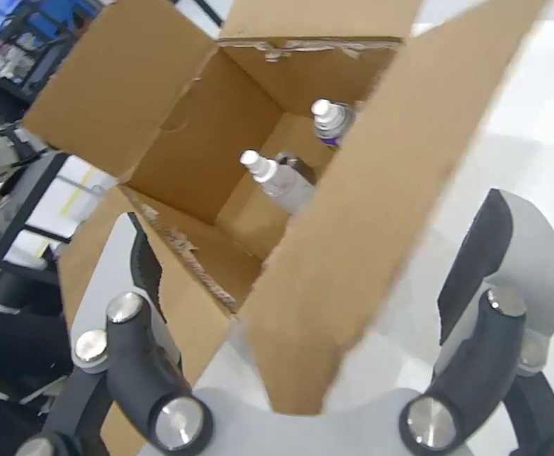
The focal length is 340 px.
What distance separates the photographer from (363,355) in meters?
0.332

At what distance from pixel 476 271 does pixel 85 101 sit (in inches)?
18.81

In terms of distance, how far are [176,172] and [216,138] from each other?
0.235 feet

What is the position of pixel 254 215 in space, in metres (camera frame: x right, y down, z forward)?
(-0.032, -0.016, 0.493)

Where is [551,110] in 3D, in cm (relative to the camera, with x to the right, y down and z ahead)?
(26.3, -10.8, 27.5)

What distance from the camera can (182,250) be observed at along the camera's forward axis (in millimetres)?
325

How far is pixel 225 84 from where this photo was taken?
46.2 cm

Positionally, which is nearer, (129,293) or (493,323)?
(493,323)

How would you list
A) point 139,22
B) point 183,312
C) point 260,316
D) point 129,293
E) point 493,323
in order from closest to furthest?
1. point 493,323
2. point 129,293
3. point 260,316
4. point 183,312
5. point 139,22

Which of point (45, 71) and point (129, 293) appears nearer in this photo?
point (129, 293)

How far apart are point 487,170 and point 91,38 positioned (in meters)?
0.492

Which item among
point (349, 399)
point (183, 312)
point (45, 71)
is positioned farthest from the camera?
point (45, 71)

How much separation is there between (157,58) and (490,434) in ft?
1.703

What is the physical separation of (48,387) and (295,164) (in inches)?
40.53

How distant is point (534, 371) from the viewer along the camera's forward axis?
74mm

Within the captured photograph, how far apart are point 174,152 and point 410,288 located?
33.9cm

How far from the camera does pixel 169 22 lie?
0.426 meters

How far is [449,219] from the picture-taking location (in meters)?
0.315

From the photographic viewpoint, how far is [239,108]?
48.7 cm

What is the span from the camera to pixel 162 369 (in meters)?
0.078

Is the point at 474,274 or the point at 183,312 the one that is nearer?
the point at 474,274

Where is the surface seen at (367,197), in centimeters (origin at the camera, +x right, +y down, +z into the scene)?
(4.4, -1.3, 16.3)

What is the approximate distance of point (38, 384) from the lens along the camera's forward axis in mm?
1028
